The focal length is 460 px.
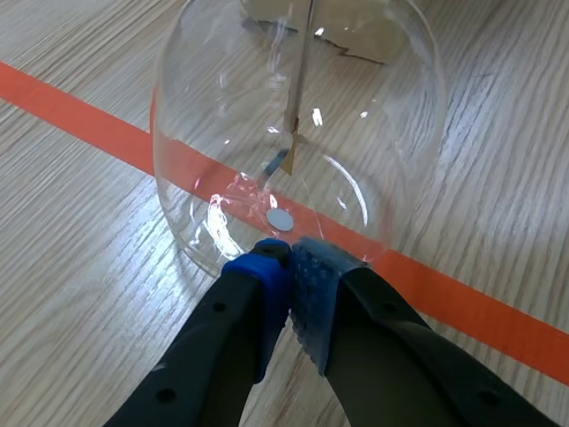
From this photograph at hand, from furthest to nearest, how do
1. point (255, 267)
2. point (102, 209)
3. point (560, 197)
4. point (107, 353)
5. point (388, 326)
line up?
point (560, 197) > point (102, 209) > point (107, 353) > point (255, 267) > point (388, 326)

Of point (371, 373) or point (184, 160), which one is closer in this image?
point (371, 373)

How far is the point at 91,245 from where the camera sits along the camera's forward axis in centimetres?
17.8

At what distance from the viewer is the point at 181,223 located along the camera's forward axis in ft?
0.606

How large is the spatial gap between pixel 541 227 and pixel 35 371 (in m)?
0.208

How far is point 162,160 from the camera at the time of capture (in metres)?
0.202

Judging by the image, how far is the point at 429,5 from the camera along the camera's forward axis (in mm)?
289

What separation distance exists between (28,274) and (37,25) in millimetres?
161

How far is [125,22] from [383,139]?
0.533ft

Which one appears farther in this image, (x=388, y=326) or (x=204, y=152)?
(x=204, y=152)

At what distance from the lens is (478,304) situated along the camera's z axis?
0.578 ft

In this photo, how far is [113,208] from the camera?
0.619 ft

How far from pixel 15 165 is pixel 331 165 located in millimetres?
143

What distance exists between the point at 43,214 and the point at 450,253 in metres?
0.170

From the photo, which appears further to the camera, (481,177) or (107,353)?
(481,177)

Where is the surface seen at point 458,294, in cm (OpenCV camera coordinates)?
(6.7, 3.2, 17.8)

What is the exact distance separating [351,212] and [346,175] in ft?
0.065

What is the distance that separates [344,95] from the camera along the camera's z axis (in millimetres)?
237

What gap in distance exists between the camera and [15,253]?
0.173 m

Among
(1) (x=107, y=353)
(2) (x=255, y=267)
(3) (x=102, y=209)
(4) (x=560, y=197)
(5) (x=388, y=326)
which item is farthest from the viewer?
(4) (x=560, y=197)

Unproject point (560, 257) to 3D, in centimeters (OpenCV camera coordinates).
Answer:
(11.3, 1.8, 19.2)

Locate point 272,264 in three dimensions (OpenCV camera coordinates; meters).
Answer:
(-0.003, 0.013, 0.110)

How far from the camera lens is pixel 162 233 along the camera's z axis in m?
0.183
